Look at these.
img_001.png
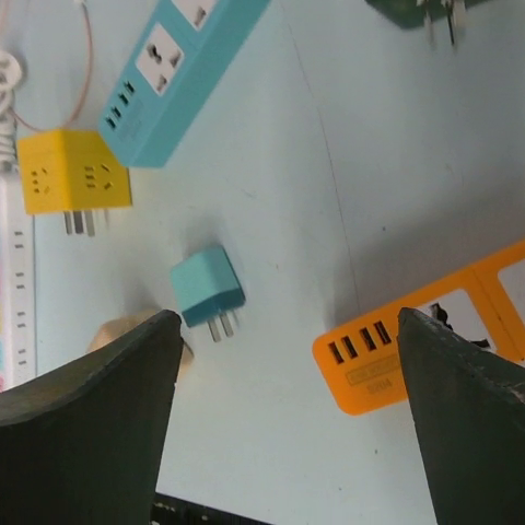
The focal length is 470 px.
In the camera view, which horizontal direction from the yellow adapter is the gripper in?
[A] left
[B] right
[B] right

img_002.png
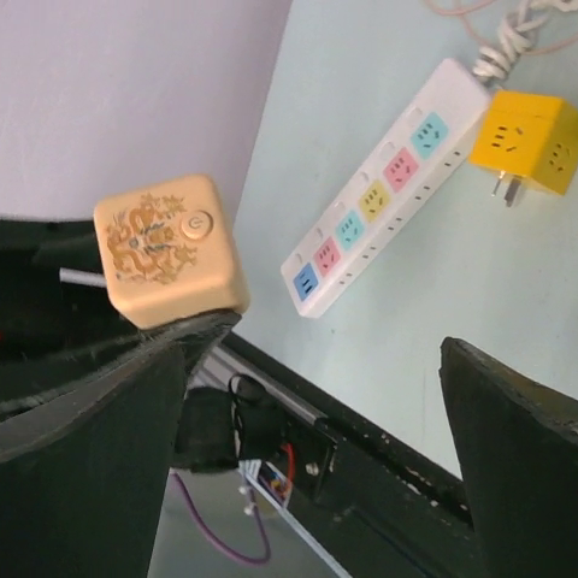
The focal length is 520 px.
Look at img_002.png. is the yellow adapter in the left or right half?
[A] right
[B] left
[A] right

